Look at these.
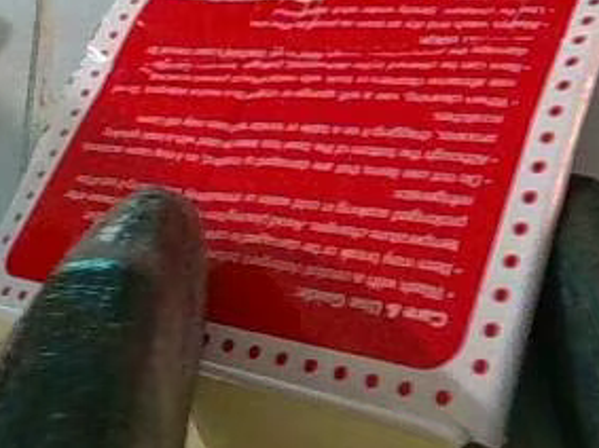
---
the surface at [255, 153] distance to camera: 117 millimeters.
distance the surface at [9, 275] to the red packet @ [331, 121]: 50 millimeters.
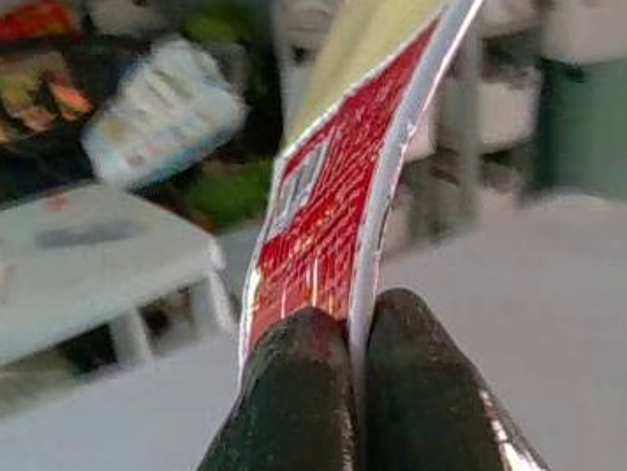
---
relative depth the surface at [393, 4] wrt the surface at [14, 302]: -873 millimeters.
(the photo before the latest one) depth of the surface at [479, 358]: 88 millimeters.
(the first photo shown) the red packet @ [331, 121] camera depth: 114 millimeters.
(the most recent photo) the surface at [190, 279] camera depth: 1123 millimeters.
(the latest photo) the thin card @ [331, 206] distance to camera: 120 millimeters.
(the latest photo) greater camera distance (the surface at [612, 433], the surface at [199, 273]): The surface at [199, 273].
